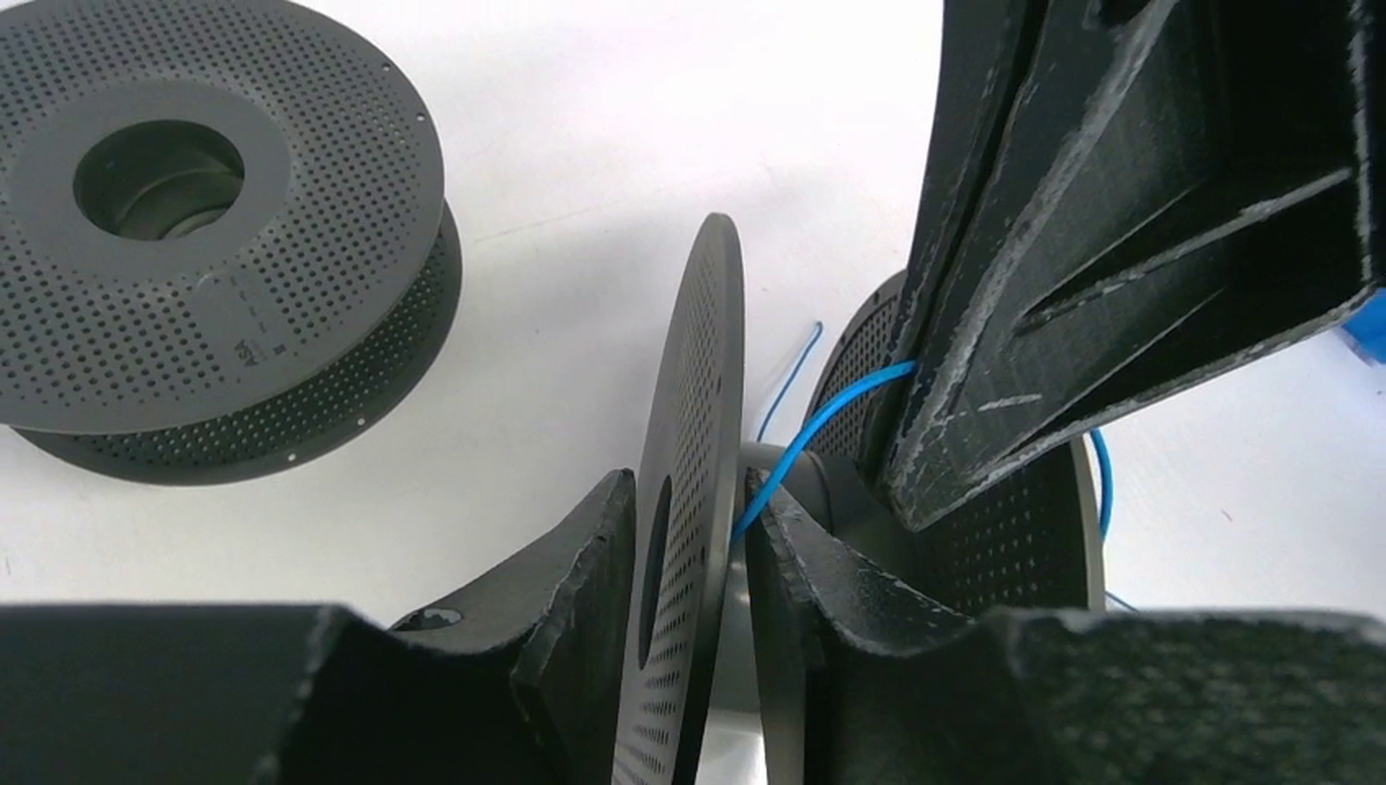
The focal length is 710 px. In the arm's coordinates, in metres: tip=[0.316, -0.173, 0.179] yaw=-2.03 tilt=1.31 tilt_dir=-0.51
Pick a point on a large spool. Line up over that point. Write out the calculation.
Large spool: at (232, 257)
Spot straight below the gripper: (695, 488)
Error right in the image ≈ -0.151 m
Error up in the image ≈ 0.103 m
Image right, in the arm's axes = (cos(yaw), sin(yaw)) = (cos(-2.03), sin(-2.03)) = (-0.443, -0.896)
Image up, in the arm's axes = (-sin(yaw), cos(yaw)) = (0.896, -0.443)
Move = error right × image right + error up × image up = -0.151 × (-0.443, -0.896) + 0.103 × (0.896, -0.443) = (0.159, 0.090) m
Target = tip + move = (0.316, -0.173) + (0.159, 0.090) = (0.475, -0.083) m
Distance to move = √(0.159² + 0.090²) = 0.183 m
Lined up before moving (within 0.02 m)? 0.183 ≥ 0.02, so no
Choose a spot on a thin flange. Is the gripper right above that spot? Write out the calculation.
Thin flange: at (291, 429)
Spot straight below the gripper: (695, 488)
Error right in the image ≈ -0.140 m
Error up in the image ≈ 0.062 m
Image right, in the arm's axes = (cos(yaw), sin(yaw)) = (cos(-2.03), sin(-2.03)) = (-0.443, -0.896)
Image up, in the arm's axes = (-sin(yaw), cos(yaw)) = (0.896, -0.443)
Move = error right × image right + error up × image up = -0.140 × (-0.443, -0.896) + 0.062 × (0.896, -0.443) = (0.118, 0.098) m
Target = tip + move = (0.316, -0.173) + (0.118, 0.098) = (0.434, -0.075) m
Distance to move = √(0.118² + 0.098²) = 0.153 m
Lined up (within 0.02 m)? 0.153 ≥ 0.02, so no
